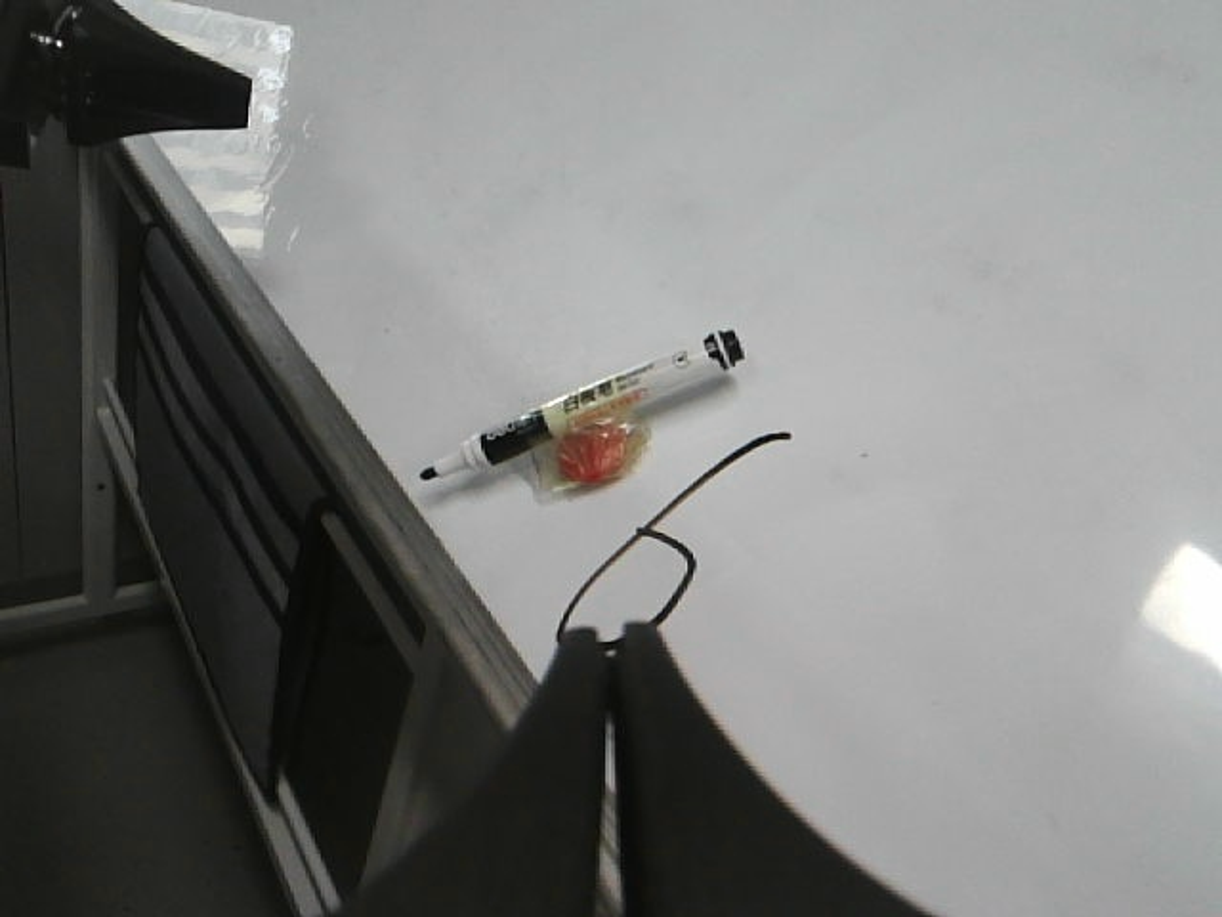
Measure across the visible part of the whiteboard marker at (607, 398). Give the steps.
True span ≈ 14.3 cm
Endpoints: (420, 476), (738, 344)
Apparent span = √((738 - 420)² + (476 - 344)²) = 344 px
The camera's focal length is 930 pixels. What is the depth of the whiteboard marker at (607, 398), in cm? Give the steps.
Depth = focal length · true span / apparent span = 930 · 14.3 / 344 = 38.7 cm
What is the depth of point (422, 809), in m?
0.459
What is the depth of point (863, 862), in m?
0.271
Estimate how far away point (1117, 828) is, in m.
0.255
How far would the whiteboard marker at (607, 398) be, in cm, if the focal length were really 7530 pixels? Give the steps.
Depth = focal length · true span / apparent span = 7530 · 14.3 / 344 = 313.0 cm
